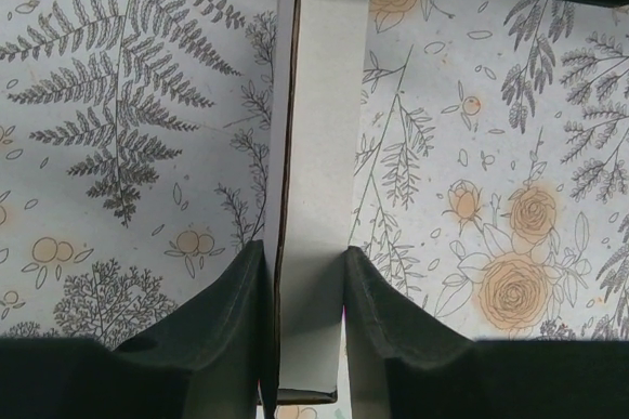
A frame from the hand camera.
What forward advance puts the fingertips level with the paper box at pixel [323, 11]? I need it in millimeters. roughly 41 millimeters
